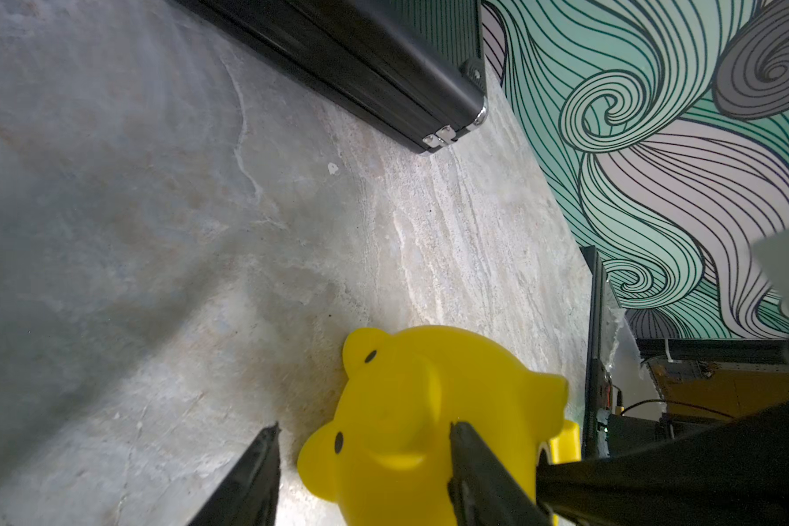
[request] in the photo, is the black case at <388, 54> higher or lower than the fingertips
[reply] higher
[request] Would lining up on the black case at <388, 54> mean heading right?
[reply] yes
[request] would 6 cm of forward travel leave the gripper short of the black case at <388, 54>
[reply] yes
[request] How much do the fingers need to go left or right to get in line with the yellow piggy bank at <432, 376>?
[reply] right 2.6 cm
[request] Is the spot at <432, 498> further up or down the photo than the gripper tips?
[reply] down
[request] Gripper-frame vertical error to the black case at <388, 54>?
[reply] up 11.3 cm
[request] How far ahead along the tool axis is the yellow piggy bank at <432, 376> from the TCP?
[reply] about 2.1 cm
